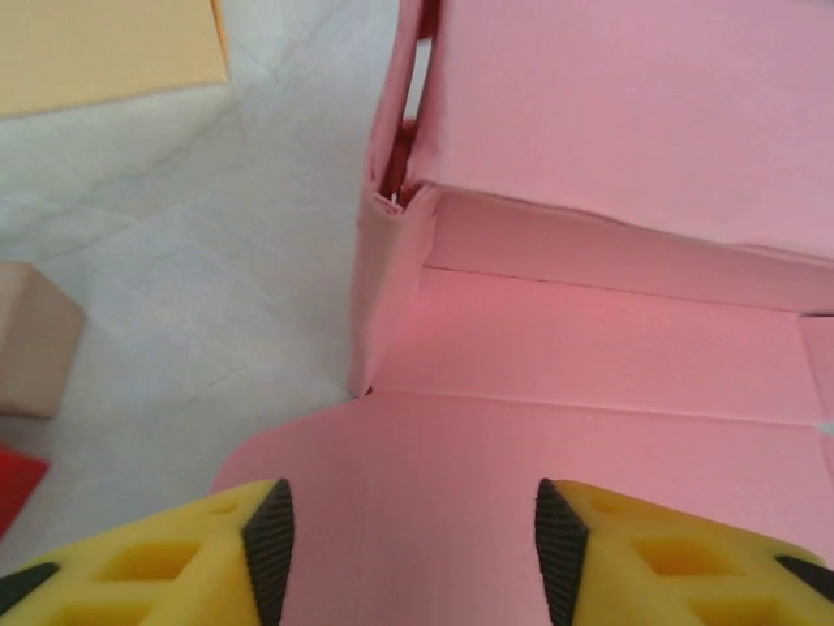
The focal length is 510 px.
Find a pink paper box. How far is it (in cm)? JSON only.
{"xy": [594, 273], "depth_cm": 15.4}
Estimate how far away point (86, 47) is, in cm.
15.0
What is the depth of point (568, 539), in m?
0.076
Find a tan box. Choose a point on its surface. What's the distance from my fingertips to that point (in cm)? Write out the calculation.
Where the fingertips would meet: pixel (413, 508), depth: about 9.3 cm
Tan box: pixel (42, 322), depth: about 11.8 cm
Forward = object depth - fingertip depth = 11.8 - 9.3 = 2.5 cm
Right of the fingertips: about -8.7 cm
Down from the fingertips: about -3.3 cm
Distance = sqrt(forward^2 + right^2 + down^2) = sqrt(2.5^2 + (-8.7)^2 + (-3.3)^2) = 9.6 cm
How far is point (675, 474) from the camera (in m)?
0.148
